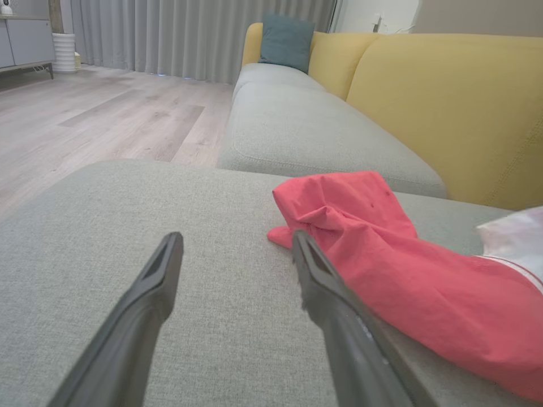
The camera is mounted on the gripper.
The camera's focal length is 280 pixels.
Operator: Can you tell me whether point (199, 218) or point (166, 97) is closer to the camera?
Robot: Point (199, 218).
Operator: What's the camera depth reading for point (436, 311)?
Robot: 20.6 cm.
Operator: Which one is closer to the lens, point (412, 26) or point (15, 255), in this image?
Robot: Point (15, 255).
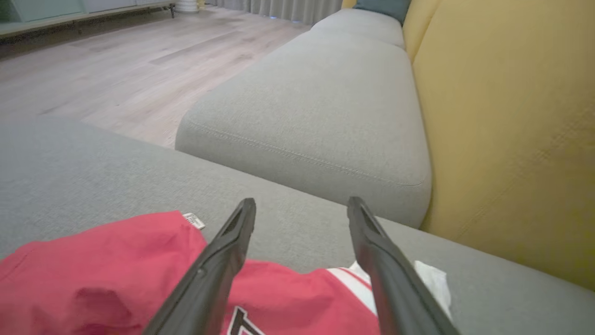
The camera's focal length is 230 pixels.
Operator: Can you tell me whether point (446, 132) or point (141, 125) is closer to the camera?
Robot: Point (446, 132).
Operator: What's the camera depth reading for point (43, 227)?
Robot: 22.0 cm.
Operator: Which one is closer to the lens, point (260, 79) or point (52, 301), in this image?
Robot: Point (52, 301).
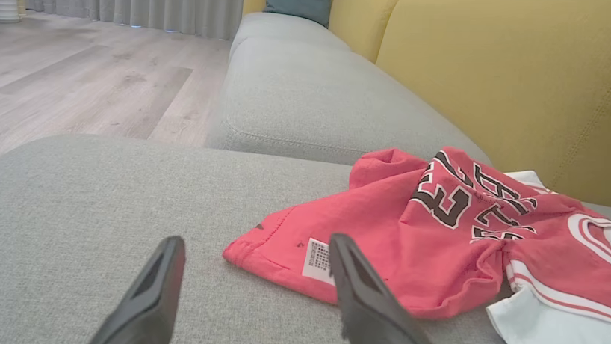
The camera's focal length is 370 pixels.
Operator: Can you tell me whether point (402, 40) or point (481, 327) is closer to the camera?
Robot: Point (481, 327).
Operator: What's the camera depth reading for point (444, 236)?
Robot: 33.3 cm.
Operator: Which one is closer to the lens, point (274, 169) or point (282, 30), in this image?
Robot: Point (274, 169).
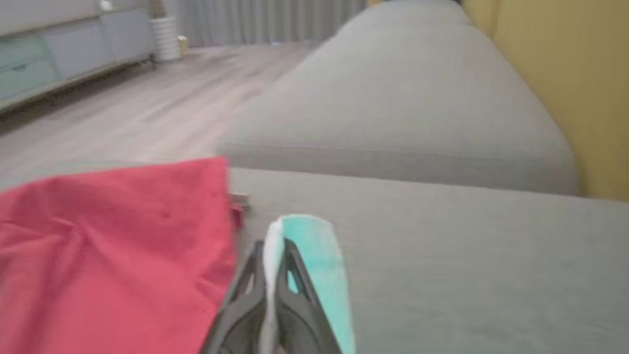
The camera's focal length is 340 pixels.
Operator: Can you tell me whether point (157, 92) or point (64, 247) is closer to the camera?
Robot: Point (64, 247).
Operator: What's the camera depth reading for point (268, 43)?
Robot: 368.3 cm.
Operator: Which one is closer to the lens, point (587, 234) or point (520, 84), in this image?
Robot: Point (587, 234).
